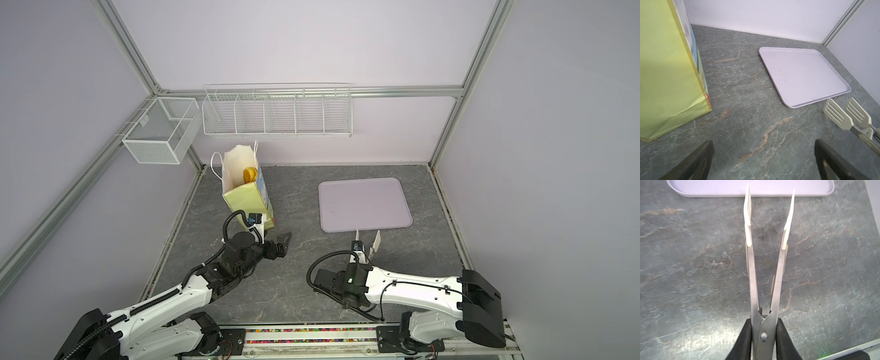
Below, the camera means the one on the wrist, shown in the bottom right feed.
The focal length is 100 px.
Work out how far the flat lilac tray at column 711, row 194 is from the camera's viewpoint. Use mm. 207
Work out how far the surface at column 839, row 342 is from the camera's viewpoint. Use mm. 217
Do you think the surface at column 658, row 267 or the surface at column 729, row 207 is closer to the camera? surface at column 658, row 267
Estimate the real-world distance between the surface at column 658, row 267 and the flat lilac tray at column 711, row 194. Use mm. 163
